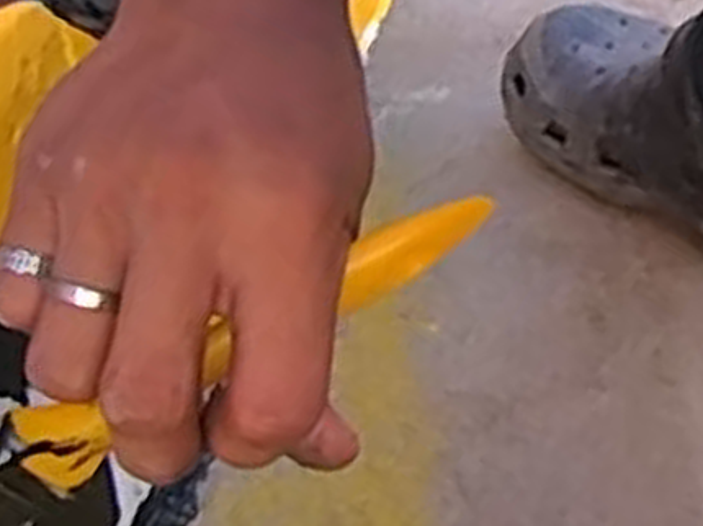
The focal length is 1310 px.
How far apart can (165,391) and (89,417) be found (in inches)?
1.27

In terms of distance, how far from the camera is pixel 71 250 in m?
0.293

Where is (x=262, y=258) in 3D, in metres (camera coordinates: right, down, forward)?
(-0.019, -0.001, 0.282)

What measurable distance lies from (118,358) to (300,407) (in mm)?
40

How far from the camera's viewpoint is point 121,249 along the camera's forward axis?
0.953 feet

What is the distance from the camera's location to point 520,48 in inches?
27.19

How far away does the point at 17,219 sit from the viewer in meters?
0.310

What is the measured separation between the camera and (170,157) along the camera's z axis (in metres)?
0.284

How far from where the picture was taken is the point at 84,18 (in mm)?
455

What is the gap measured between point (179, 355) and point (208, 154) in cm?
4.4

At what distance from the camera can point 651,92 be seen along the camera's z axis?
0.607 meters

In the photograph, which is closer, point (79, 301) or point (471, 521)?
point (79, 301)

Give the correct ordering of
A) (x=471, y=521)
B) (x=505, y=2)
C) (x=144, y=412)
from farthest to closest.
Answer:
(x=505, y=2) > (x=471, y=521) > (x=144, y=412)

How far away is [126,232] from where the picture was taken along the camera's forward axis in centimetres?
28.8

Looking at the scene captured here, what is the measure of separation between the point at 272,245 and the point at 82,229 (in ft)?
0.145

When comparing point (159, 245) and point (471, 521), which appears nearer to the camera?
point (159, 245)

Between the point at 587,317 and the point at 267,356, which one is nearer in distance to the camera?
the point at 267,356

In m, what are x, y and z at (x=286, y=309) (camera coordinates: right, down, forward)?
(-0.014, 0.010, 0.282)

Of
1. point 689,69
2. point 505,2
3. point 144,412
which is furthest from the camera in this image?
point 505,2

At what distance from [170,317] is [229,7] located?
0.086 metres

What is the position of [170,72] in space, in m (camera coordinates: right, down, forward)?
(-0.042, -0.044, 0.306)

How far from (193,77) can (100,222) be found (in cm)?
4.1

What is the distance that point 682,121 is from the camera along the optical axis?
577 mm
